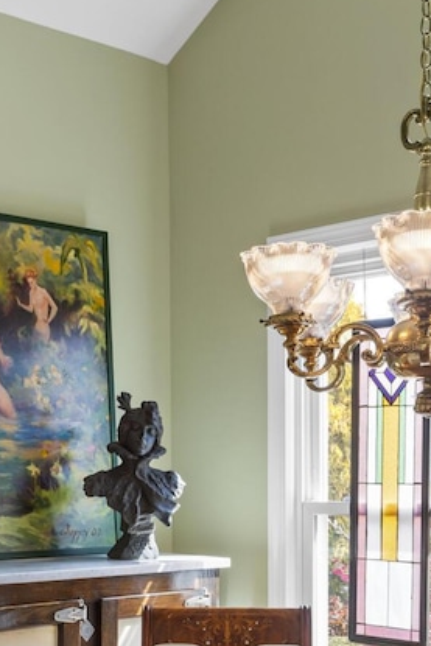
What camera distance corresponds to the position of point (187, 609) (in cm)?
351

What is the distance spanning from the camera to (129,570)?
390cm

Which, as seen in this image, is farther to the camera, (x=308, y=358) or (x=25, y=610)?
(x=25, y=610)

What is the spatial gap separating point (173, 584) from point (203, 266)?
139cm

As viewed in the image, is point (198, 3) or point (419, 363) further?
point (198, 3)

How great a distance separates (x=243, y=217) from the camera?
15.4 feet

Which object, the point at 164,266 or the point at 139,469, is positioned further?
the point at 164,266

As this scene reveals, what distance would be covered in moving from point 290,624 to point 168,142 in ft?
7.67

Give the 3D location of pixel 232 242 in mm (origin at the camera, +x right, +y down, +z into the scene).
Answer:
(66, -318, 4721)

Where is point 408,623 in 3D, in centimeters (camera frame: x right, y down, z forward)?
(67, 103, 393)

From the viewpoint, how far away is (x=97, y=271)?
4.61m

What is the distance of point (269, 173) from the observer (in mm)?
4611

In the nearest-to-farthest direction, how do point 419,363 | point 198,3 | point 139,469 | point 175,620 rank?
point 419,363 → point 175,620 → point 139,469 → point 198,3

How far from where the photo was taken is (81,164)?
4.70 metres

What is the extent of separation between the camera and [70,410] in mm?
4394

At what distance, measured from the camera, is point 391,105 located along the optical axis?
423 cm

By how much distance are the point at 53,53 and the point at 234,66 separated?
0.72 metres

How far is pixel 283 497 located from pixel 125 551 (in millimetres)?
675

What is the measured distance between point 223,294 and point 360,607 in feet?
4.56

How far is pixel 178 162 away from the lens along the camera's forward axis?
4995 mm

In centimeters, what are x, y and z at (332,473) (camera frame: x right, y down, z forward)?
(44, 57, 434)

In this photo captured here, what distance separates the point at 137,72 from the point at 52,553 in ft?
6.70

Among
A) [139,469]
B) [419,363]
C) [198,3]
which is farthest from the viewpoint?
[198,3]
